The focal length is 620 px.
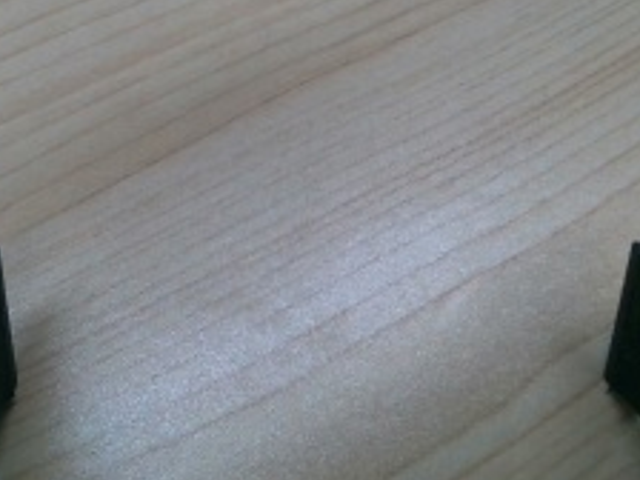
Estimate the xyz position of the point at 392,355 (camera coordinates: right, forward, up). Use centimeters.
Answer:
(1.2, 10.8, -2.0)

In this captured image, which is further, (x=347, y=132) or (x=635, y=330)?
(x=347, y=132)

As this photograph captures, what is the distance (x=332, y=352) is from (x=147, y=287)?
0.03 m

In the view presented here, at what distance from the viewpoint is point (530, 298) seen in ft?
0.38

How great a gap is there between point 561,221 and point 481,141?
0.02m

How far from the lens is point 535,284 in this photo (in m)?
0.12

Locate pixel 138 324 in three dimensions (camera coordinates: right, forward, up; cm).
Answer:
(-3.2, 10.5, -1.5)

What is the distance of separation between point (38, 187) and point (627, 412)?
0.364 feet

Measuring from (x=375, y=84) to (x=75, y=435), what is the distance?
0.09m

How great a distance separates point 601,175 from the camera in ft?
0.42

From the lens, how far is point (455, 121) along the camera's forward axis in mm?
130

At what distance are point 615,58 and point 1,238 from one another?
0.13m

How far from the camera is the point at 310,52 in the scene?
0.13 m

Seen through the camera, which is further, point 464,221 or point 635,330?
point 464,221

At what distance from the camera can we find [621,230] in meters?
0.12

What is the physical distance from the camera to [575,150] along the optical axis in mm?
130

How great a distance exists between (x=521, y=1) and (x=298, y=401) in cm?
10.3

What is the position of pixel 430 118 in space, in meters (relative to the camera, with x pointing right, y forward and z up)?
(0.022, 0.129, 0.025)

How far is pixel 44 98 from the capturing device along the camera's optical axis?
121mm

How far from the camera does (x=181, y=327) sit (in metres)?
0.10

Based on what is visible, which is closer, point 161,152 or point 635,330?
point 635,330
